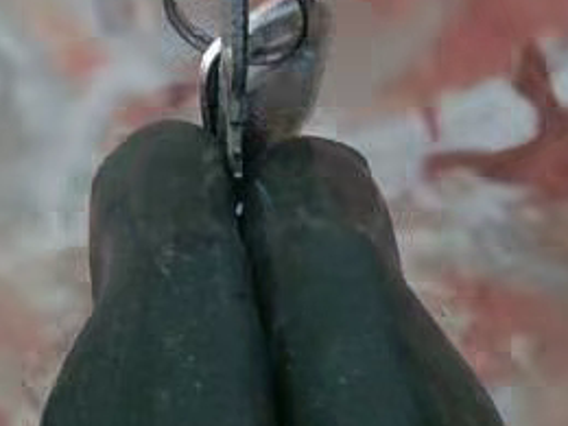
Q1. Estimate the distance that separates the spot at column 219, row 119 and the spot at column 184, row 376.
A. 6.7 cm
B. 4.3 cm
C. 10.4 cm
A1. B

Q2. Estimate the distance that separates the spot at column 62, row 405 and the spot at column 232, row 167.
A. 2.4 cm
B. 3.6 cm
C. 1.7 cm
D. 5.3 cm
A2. B

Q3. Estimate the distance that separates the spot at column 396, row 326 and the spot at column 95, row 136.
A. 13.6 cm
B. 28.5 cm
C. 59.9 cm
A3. B

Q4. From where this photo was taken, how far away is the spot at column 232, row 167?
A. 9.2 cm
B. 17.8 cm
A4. A

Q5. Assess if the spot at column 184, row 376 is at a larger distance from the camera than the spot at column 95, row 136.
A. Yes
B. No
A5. B

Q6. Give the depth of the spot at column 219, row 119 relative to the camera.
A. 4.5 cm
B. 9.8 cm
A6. B

